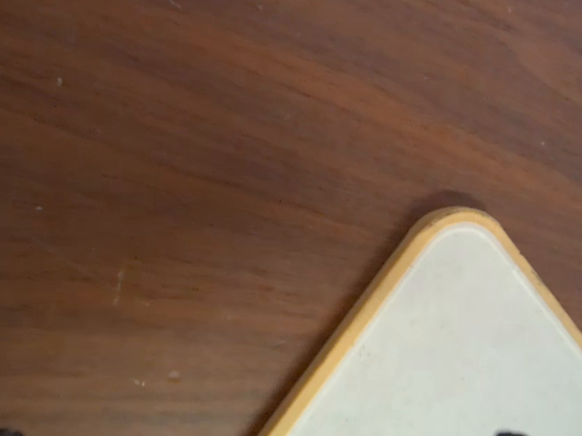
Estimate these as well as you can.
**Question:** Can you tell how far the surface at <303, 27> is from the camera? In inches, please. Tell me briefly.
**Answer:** Somewhere near 5.8 inches.

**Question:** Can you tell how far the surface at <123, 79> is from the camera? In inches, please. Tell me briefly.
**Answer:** Somewhere near 5.0 inches.

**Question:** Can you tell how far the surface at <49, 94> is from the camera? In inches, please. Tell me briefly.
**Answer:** Somewhere near 4.7 inches.

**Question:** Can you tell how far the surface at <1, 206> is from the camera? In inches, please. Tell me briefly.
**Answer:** Somewhere near 4.6 inches.

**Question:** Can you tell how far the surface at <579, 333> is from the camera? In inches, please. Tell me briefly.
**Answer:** Somewhere near 8.1 inches.

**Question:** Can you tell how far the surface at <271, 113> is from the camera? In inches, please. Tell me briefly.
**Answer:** Somewhere near 5.7 inches.

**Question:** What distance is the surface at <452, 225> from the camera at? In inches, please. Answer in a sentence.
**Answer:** I'd say 6.8 inches.

